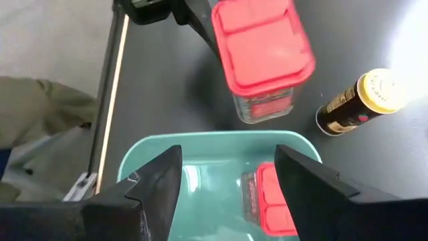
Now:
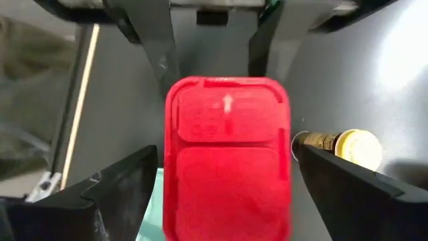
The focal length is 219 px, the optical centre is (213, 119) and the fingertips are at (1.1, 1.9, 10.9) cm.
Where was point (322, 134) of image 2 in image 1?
[341, 92]
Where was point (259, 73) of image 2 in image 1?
out of view
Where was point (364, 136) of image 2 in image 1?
[383, 72]
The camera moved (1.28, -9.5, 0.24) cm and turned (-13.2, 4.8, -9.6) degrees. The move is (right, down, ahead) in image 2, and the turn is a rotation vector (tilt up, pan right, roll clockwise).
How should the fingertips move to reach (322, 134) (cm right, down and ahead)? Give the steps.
Same point in image 1: (341, 92)
Lens distortion: small
Corrected for the turn = (341, 92) rotated by (13.2, -4.8, 9.6) degrees = (329, 62)
Parallax in y = 62 − 134 = -72 px
Pixels from centre = 62 − 119 = -57 px
Depth = (focal length × move down − pixels from centre × move ahead) / parallax = (219 × (-9.5) − (-57) × 0.24) / (-72) = (-2080.5 − (-13.68)) / (-72) = -2066.82 / (-72) = 28.7 cm
Right of the camera = (x − centre x) × depth / focal length = (322 − 213) × 28.7 / 219 = 14.3 cm
Down from the camera = (y − centre y) × depth / focal length = (134 − 119) × 28.7 / 219 = 2.0 cm
Offset = (right, down, depth) − fingertips = (14.3, 2.0, 28.7) − (1.1, 1.9, 10.9) = (13.2, 0.1, 17.8) cm
Would the fingertips close on that exact spot? no
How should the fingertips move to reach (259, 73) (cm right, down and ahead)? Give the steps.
Same point in image 1: out of view, so can't triangulate
Estimated depth ≈ 13.0 cm
Right of the camera = (x − centre x) × depth / focal length = (259 − 213) × 13.0 / 219 = 2.7 cm
Down from the camera = (y − centre y) × depth / focal length = (73 − 119) × 13.0 / 219 = -2.7 cm
Offset = (right, down, depth) − fingertips = (2.7, -2.7, 13.0) − (1.1, 1.9, 10.9) = (1.6, -4.6, 2.1) cm
Would the fingertips close on that exact spot? no
